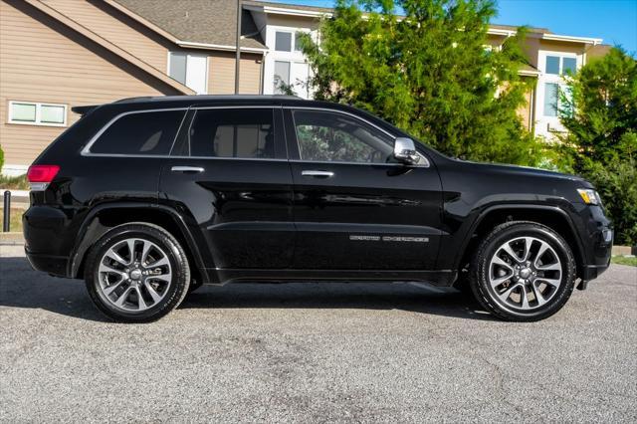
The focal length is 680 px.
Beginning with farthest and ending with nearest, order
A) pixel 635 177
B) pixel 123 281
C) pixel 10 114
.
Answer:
pixel 10 114, pixel 635 177, pixel 123 281

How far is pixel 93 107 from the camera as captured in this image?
601cm

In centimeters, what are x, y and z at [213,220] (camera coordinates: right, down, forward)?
(-86, 7, 558)

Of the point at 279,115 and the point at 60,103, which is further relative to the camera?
the point at 60,103

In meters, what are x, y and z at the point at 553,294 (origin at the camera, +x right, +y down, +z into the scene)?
(2.00, 0.70, 5.79)

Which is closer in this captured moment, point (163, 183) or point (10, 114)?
point (163, 183)

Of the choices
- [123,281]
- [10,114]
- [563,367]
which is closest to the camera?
[563,367]

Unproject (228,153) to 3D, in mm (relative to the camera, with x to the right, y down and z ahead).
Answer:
(-761, -492, 5754)

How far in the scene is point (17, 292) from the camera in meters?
6.96

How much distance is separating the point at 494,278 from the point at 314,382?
2.32m

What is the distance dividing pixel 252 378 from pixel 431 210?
7.47 feet

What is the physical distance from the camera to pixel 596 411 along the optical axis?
367cm

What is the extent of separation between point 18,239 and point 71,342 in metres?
8.44

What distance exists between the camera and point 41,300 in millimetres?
6566

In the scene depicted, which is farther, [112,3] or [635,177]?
[112,3]

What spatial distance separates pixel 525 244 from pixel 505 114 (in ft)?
37.5

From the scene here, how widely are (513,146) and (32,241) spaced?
13103 mm

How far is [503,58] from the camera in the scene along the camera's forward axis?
648 inches

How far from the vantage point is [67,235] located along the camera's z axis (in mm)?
5586

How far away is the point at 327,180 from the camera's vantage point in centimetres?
564

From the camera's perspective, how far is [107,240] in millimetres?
5562

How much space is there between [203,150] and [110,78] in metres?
20.3

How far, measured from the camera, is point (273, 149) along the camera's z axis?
5766 mm
